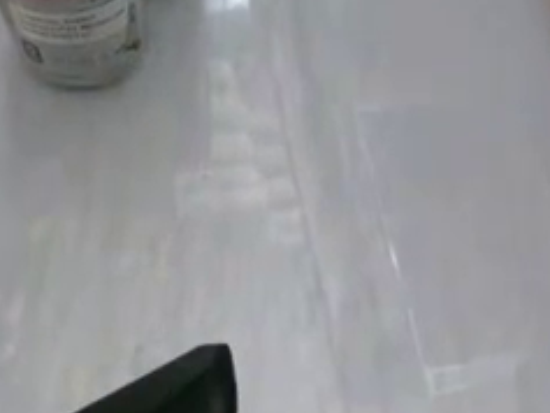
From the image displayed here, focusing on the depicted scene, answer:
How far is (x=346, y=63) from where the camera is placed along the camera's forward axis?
14.86 inches

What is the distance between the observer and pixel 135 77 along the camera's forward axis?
0.369 metres

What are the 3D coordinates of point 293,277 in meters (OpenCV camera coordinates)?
(0.009, 0.029, 0.316)

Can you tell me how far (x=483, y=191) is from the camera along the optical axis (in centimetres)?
34.0

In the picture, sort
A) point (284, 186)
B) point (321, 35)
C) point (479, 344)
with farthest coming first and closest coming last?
point (321, 35)
point (284, 186)
point (479, 344)

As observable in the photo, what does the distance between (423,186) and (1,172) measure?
178mm

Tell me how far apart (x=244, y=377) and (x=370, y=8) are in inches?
8.21

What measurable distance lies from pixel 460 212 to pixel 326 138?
0.233 feet

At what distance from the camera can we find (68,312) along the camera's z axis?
308 millimetres

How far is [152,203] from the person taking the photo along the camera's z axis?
33.4 cm

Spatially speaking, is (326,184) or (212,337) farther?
(326,184)

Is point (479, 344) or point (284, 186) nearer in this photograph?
point (479, 344)

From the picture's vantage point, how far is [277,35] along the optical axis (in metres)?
0.386

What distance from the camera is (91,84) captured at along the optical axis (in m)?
0.359

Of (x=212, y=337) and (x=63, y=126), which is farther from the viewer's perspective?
(x=63, y=126)

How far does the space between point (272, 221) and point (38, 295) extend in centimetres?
9.5

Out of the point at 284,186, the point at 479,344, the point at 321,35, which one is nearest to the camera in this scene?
the point at 479,344

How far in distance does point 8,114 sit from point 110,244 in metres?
0.080

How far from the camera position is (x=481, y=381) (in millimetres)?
292

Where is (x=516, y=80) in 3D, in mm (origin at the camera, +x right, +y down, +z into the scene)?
(125, -66, 377)

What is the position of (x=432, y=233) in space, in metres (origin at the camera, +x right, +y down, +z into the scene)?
(0.070, 0.012, 0.327)

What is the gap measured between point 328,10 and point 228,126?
9.1 centimetres

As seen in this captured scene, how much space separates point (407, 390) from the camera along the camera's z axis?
28.9 cm
